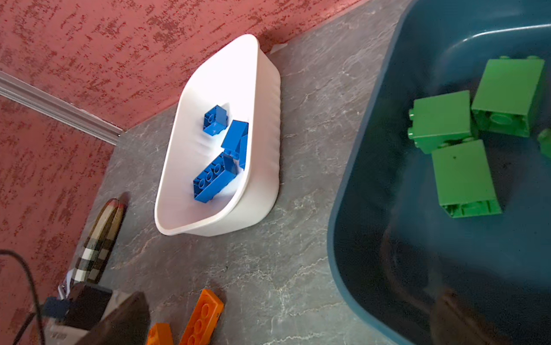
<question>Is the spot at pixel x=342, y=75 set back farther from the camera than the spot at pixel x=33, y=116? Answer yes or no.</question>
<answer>No.</answer>
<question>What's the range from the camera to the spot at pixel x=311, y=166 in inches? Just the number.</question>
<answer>12.6</answer>
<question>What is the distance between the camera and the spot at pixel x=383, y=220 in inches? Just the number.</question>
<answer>9.2</answer>
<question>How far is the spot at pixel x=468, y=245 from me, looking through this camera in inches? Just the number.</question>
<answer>7.9</answer>
